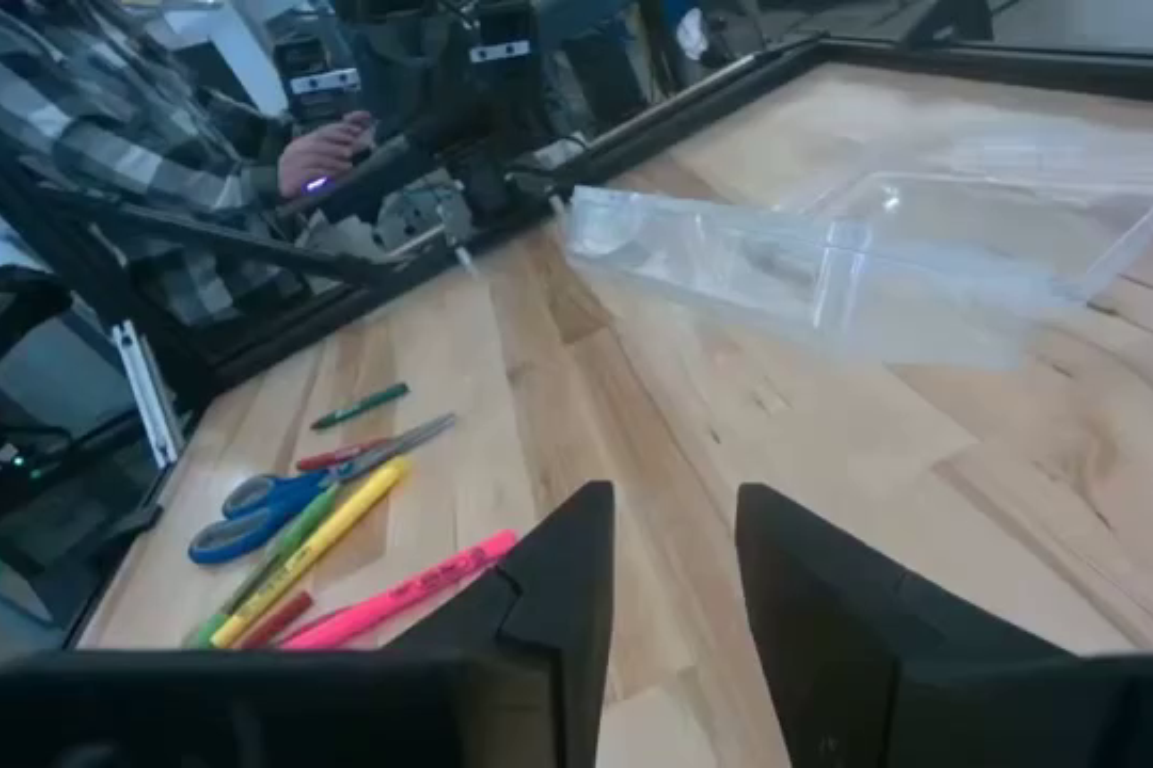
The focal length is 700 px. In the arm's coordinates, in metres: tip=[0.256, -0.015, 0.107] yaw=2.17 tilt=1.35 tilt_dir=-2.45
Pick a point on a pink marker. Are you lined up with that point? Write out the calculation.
Pink marker: at (355, 619)
Spot straight below the gripper: below the picture
Error right in the picture: about -0.197 m
Error up in the picture: about 0.127 m
Picture right, in the arm's axes = (cos(yaw), sin(yaw)) = (cos(2.17), sin(2.17)) = (-0.564, 0.826)
Picture up, in the arm's axes = (-sin(yaw), cos(yaw)) = (-0.826, -0.564)
Move = error right * picture right + error up * picture up = -0.197 * (-0.564, 0.826) + 0.127 * (-0.826, -0.564) = (0.006, -0.234) m
Target = tip + move = (0.256, -0.015) + (0.006, -0.234) = (0.262, -0.249) m
Distance to move = sqrt(0.006^2 + (-0.234)^2) = 0.234 m
Lined up (within 0.02 m)? 0.234 >= 0.02, so no
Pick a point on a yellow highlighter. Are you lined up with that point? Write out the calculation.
Yellow highlighter: at (387, 476)
Spot straight below the gripper: below the picture
Error right in the picture: about -0.213 m
Error up in the picture: about 0.235 m
Picture right, in the arm's axes = (cos(yaw), sin(yaw)) = (cos(2.17), sin(2.17)) = (-0.564, 0.826)
Picture up, in the arm's axes = (-sin(yaw), cos(yaw)) = (-0.826, -0.564)
Move = error right * picture right + error up * picture up = -0.213 * (-0.564, 0.826) + 0.235 * (-0.826, -0.564) = (-0.074, -0.308) m
Target = tip + move = (0.256, -0.015) + (-0.074, -0.308) = (0.182, -0.323) m
Distance to move = sqrt((-0.074)^2 + (-0.308)^2) = 0.317 m
Lined up (within 0.02 m)? 0.317 >= 0.02, so no
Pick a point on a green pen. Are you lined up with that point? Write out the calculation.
Green pen: at (398, 391)
Spot straight below the gripper: below the picture
Error right in the picture: about -0.242 m
Error up in the picture: about 0.349 m
Picture right, in the arm's axes = (cos(yaw), sin(yaw)) = (cos(2.17), sin(2.17)) = (-0.564, 0.826)
Picture up, in the arm's axes = (-sin(yaw), cos(yaw)) = (-0.826, -0.564)
Move = error right * picture right + error up * picture up = -0.242 * (-0.564, 0.826) + 0.349 * (-0.826, -0.564) = (-0.152, -0.397) m
Target = tip + move = (0.256, -0.015) + (-0.152, -0.397) = (0.104, -0.412) m
Distance to move = sqrt((-0.152)^2 + (-0.397)^2) = 0.425 m
Lined up (within 0.02 m)? 0.425 >= 0.02, so no
